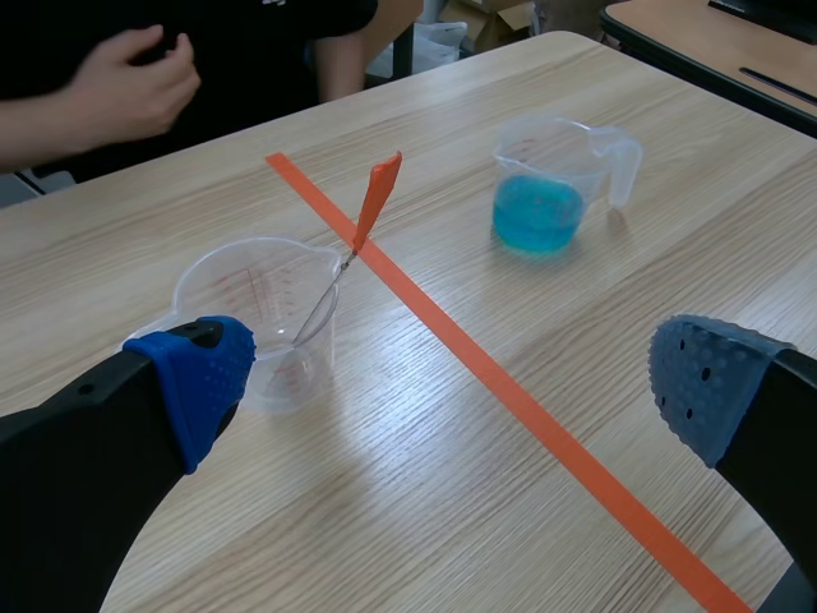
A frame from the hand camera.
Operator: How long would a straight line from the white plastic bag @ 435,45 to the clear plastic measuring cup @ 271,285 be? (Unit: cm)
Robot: 208.3
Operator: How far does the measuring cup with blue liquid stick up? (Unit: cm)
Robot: 8.3
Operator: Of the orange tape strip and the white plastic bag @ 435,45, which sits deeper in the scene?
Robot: white plastic bag
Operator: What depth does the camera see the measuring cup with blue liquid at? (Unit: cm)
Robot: 45.7
